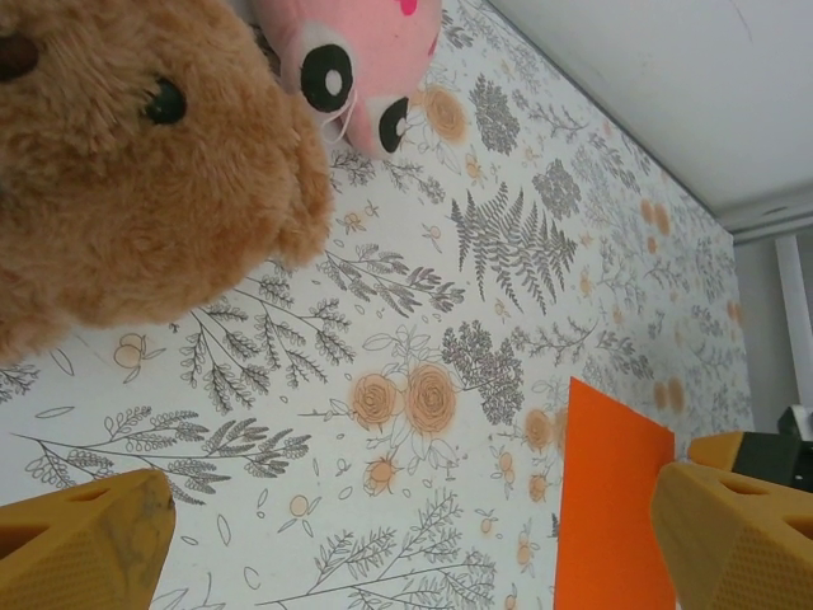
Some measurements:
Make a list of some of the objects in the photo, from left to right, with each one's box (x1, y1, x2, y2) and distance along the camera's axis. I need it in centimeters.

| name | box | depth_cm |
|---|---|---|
| brown teddy bear | [0, 0, 333, 363] | 12.9 |
| pink plush toy | [254, 0, 442, 158] | 22.3 |
| orange box | [554, 379, 676, 610] | 39.1 |

